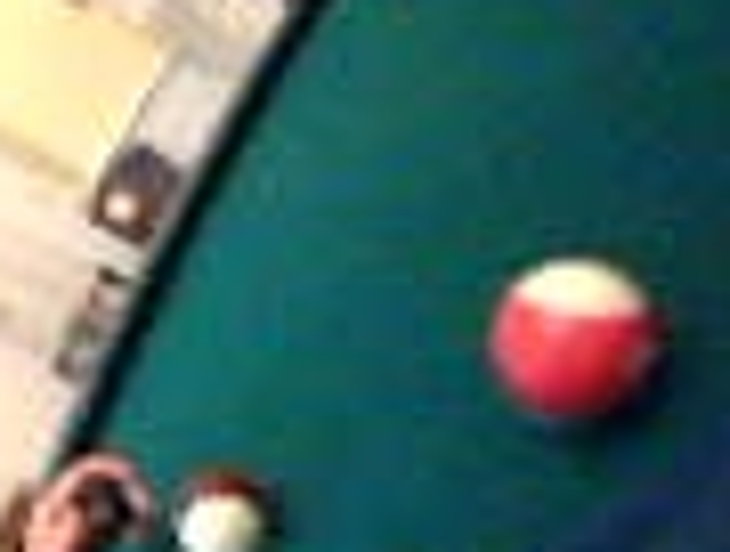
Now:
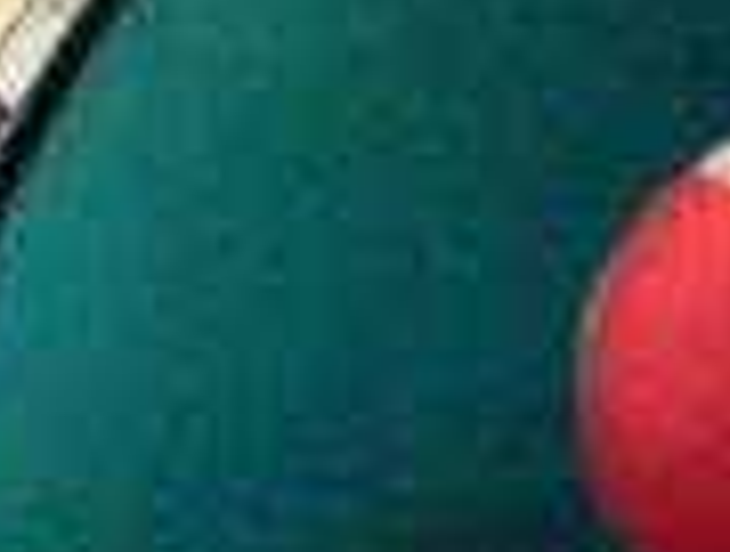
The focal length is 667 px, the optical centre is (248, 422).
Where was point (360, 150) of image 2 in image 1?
[451, 247]
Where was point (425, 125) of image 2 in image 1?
[485, 236]
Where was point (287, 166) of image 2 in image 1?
[410, 252]
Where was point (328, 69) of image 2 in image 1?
[436, 189]
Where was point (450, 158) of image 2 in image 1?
[495, 257]
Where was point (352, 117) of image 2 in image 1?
[448, 226]
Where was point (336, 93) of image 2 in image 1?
[440, 207]
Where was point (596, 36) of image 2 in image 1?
[574, 188]
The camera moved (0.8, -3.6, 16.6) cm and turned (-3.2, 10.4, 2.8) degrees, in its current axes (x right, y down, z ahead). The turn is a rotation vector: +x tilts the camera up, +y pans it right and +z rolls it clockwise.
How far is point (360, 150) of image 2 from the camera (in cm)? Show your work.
Match in image 1: (451, 247)
Lens distortion: too large to triangulate
Depth ~ 20.0 cm
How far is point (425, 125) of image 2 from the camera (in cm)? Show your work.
Match in image 1: (485, 236)
Lens distortion: too large to triangulate
Depth ~ 18.1 cm
